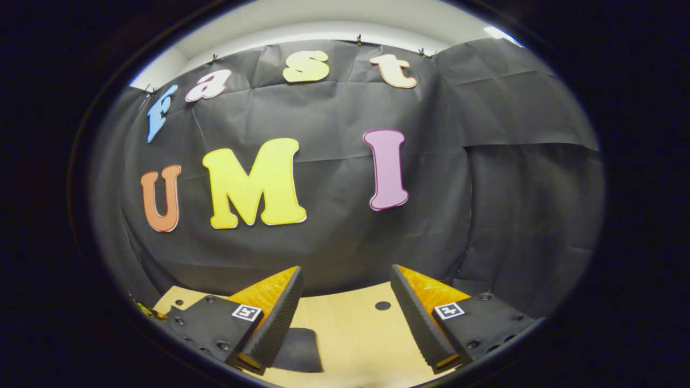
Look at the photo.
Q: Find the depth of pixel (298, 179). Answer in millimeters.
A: Approximately 587 millimeters.
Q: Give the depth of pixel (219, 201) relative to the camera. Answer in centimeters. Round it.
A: Its depth is about 53 centimeters.
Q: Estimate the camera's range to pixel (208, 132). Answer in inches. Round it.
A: 20 inches or so.
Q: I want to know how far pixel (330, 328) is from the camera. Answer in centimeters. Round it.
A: Pixel (330, 328) sits about 42 centimeters away.
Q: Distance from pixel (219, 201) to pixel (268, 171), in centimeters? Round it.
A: It's about 24 centimeters.
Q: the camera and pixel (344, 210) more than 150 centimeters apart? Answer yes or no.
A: No
